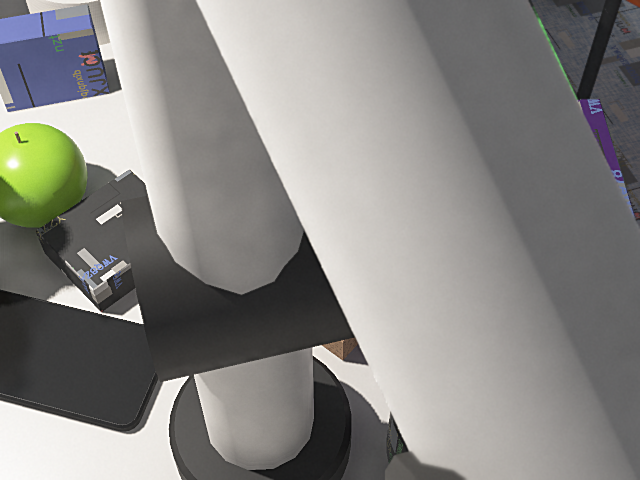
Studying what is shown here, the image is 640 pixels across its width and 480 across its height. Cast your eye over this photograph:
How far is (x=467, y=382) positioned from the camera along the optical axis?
0.578ft

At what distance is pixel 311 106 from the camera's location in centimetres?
18.1

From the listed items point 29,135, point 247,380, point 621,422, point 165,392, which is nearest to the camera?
point 621,422

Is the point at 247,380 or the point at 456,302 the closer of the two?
the point at 456,302

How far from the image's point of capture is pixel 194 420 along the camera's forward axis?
0.56 meters

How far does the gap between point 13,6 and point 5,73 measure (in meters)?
0.14

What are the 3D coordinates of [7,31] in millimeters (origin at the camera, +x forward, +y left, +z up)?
(719, 245, 164)

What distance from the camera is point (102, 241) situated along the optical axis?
65.2 centimetres

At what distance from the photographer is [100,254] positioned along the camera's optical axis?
645 millimetres

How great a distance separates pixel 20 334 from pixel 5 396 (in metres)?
0.05

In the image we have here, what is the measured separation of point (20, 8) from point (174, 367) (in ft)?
1.84

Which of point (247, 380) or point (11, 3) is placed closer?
point (247, 380)

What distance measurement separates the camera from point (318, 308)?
40.2 centimetres

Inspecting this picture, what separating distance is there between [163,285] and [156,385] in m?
0.25

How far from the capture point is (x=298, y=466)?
0.55 metres

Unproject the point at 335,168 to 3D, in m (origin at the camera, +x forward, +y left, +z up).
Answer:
(0.181, -0.003, 0.014)

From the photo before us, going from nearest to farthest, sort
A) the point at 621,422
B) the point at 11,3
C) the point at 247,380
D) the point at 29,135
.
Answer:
the point at 621,422, the point at 247,380, the point at 29,135, the point at 11,3

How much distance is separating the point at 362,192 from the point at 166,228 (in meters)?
0.21

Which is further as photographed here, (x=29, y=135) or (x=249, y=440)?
(x=29, y=135)

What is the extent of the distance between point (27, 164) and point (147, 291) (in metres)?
0.30

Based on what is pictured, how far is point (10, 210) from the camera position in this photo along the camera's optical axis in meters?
0.65

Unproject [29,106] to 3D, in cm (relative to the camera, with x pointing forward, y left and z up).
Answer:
(76.8, 24.4, 11.2)

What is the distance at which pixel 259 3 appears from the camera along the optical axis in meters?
0.18
